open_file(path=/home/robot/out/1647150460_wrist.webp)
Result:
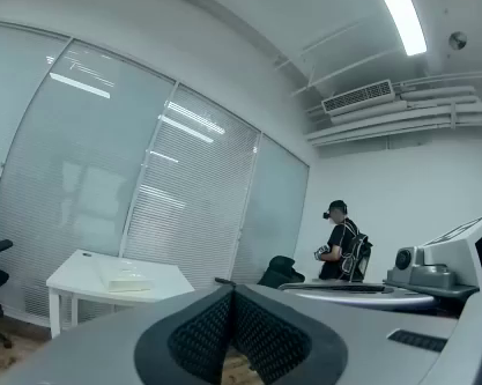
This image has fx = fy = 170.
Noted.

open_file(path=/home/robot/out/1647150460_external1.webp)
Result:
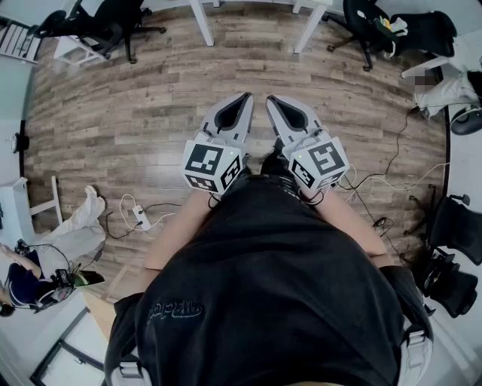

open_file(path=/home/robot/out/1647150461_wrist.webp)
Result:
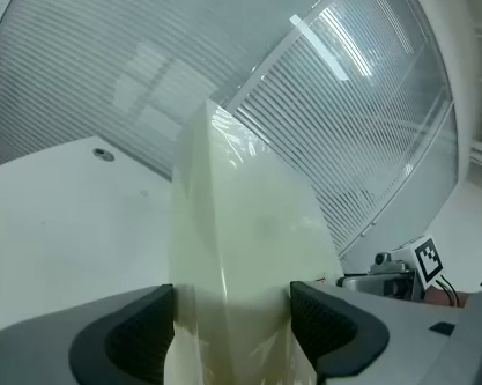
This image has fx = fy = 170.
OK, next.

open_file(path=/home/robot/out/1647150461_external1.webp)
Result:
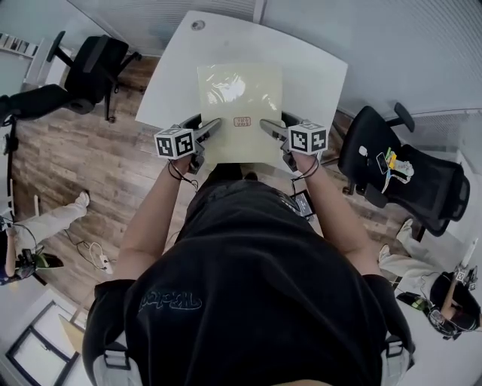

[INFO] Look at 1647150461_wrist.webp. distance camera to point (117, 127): 0.49 m.
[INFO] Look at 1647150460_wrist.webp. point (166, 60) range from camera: 1.37 m.
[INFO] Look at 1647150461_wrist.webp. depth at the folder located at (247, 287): 0.08 m.
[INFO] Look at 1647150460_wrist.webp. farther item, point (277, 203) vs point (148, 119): Point (277, 203).
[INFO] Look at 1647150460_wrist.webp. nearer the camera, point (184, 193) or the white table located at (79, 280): The white table located at (79, 280).
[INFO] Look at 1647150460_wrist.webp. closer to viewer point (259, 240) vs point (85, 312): Point (85, 312).
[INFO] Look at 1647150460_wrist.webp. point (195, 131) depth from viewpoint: 1.56 m.
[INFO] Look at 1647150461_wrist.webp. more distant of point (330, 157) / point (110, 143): Point (330, 157).
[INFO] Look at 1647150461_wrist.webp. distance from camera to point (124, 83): 0.44 m.
